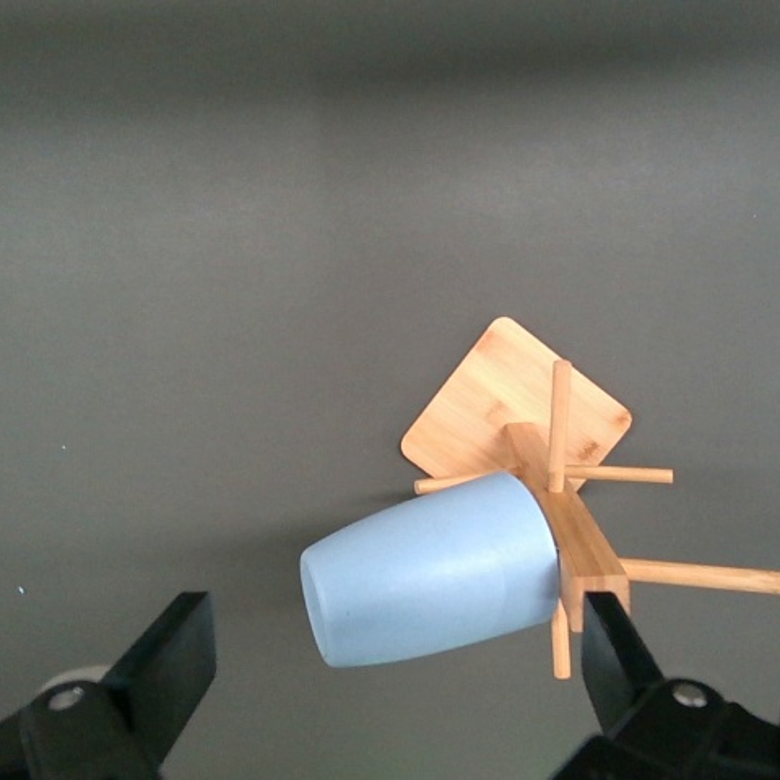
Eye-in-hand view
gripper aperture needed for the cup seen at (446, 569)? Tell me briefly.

The estimated width of the cup seen at (446, 569) is 0.066 metres.

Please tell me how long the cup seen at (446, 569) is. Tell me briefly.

Tip to tip, the cup seen at (446, 569) measures about 0.113 metres.

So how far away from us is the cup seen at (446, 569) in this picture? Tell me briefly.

The distance from the camera to the cup seen at (446, 569) is 0.269 metres.

